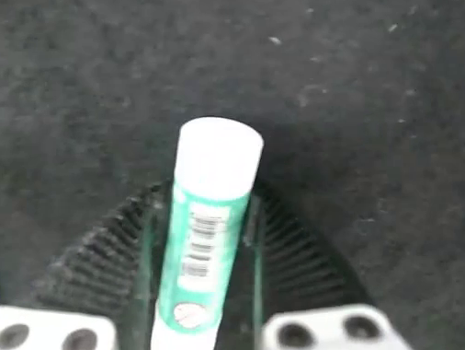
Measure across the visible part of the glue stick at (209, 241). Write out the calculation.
Actual size ≈ 2.0 cm
Edges: (168, 234), (236, 246)
Size in pixels = √((236 − 168)² + (246 − 234)²) = 69 px
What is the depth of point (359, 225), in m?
0.126
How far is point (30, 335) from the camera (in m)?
0.074
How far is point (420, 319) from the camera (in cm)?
14.3
